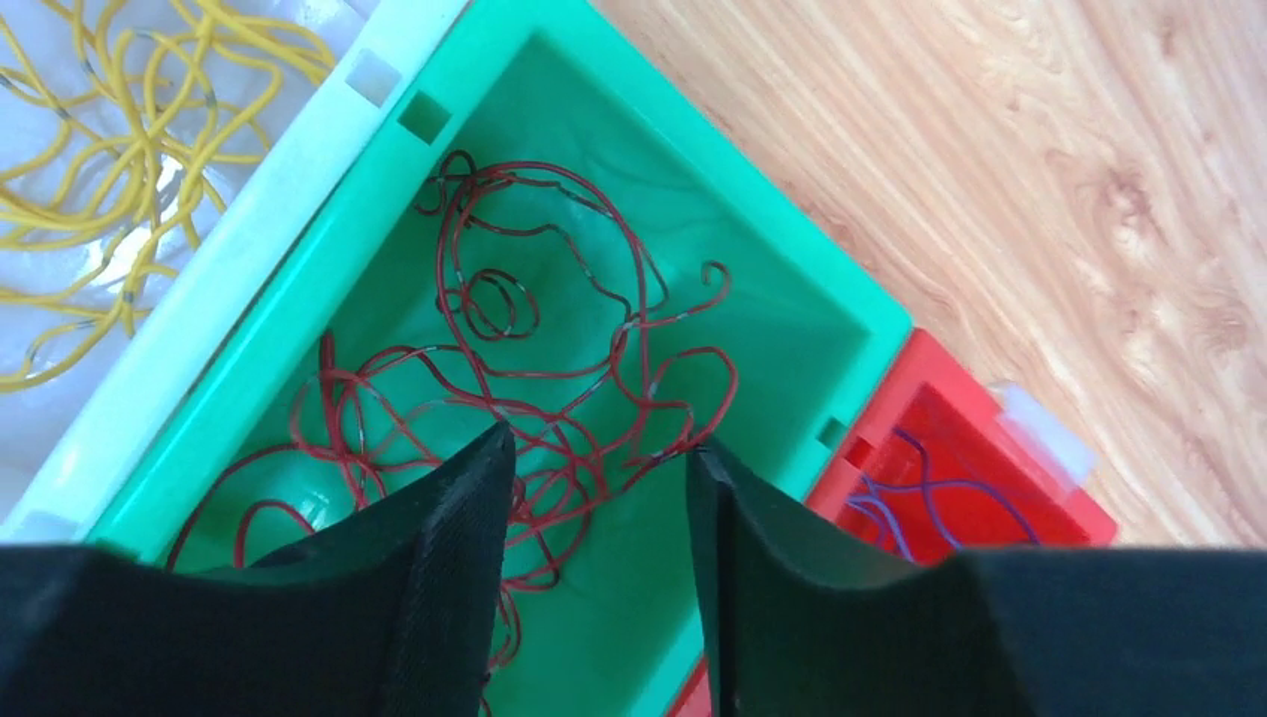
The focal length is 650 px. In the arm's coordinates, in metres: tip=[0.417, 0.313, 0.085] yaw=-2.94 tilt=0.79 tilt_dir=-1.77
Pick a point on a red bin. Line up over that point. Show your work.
Red bin: at (956, 381)
Spot straight below the gripper: (539, 389)
Gap right in the image: about 0.091 m
Gap up in the image: about 0.010 m
Image right, in the arm's axes = (cos(yaw), sin(yaw)) = (cos(-2.94), sin(-2.94)) = (-0.980, -0.200)
Image up, in the arm's axes = (-sin(yaw), cos(yaw)) = (0.200, -0.980)
Move = gap right * image right + gap up * image up = 0.091 * (-0.980, -0.200) + 0.010 * (0.200, -0.980) = (-0.087, -0.028) m
Target = tip + move = (0.417, 0.313) + (-0.087, -0.028) = (0.330, 0.285) m
Length of the move = sqrt((-0.087)^2 + (-0.028)^2) = 0.091 m
Lined up before the move (within 0.02 m)? 0.091 >= 0.02, so no
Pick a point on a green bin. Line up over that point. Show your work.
Green bin: at (777, 284)
Spot straight below the gripper: (539, 389)
Gap right in the image: about 0.045 m
Gap up in the image: about 0.035 m
Image right, in the arm's axes = (cos(yaw), sin(yaw)) = (cos(-2.94), sin(-2.94)) = (-0.980, -0.200)
Image up, in the arm's axes = (-sin(yaw), cos(yaw)) = (0.200, -0.980)
Move = gap right * image right + gap up * image up = 0.045 * (-0.980, -0.200) + 0.035 * (0.200, -0.980) = (-0.037, -0.043) m
Target = tip + move = (0.417, 0.313) + (-0.037, -0.043) = (0.380, 0.270) m
Length of the move = sqrt((-0.037)^2 + (-0.043)^2) = 0.057 m
Lined up before the move (within 0.02 m)? 0.057 >= 0.02, so no
